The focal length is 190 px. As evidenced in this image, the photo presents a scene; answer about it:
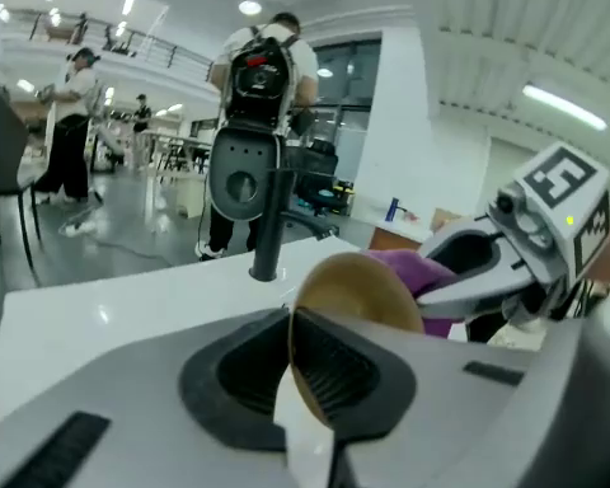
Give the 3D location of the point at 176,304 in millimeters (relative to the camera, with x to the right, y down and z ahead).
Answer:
(-146, 75, 192)

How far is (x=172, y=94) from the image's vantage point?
9.240ft

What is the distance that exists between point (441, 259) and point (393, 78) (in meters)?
3.898

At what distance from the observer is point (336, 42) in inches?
108.82

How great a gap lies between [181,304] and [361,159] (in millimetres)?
3496

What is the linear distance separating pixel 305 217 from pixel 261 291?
126 millimetres

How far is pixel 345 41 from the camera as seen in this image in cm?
267.6

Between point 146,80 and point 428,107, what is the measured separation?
5244mm

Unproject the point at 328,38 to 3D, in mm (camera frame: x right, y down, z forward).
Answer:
(620, -4312, 2675)

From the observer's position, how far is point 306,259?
40.4 centimetres

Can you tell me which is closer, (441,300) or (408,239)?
(441,300)

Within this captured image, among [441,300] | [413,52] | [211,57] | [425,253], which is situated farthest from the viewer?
[211,57]

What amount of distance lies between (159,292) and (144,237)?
1.222m

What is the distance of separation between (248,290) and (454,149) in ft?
11.409

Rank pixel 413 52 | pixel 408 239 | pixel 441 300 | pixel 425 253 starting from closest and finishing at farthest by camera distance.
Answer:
pixel 441 300, pixel 425 253, pixel 408 239, pixel 413 52

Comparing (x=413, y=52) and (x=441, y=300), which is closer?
(x=441, y=300)

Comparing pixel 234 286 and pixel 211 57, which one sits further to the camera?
pixel 211 57

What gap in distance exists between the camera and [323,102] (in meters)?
3.436

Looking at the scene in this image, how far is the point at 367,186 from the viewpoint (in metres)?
3.146

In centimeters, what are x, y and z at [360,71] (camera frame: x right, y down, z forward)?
(121.3, -341.0, 286.9)

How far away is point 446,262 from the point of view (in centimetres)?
16.9

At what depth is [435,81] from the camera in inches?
60.59

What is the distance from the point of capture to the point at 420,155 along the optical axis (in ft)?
8.572
